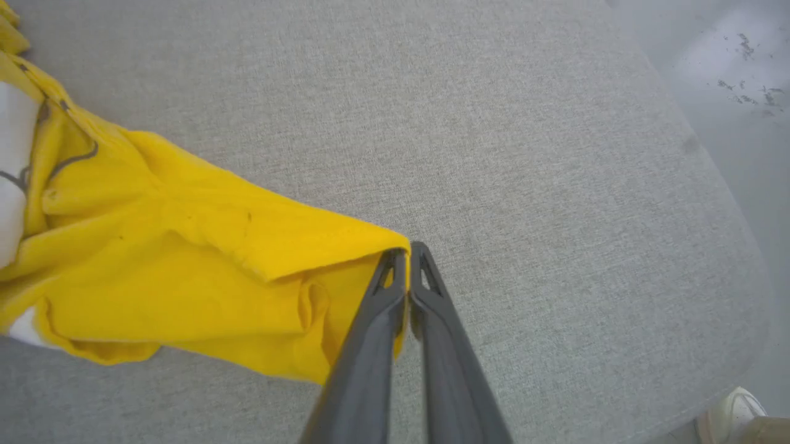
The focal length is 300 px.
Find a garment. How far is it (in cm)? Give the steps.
Pixel: (171, 258)
Edges: (71, 353), (188, 153)
Size in the image = sqrt((188 - 71)**2 + (353 - 153)**2) = 232 px
Real size ~ 10.4 cm
Distance = focal length * real size / size in the image = 300 * 10.4 / 232 = 13.4 cm
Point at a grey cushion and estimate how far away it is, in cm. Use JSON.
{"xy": [470, 122], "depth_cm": 18.8}
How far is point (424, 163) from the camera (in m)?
0.18
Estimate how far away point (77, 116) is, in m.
0.15
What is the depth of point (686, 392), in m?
0.16
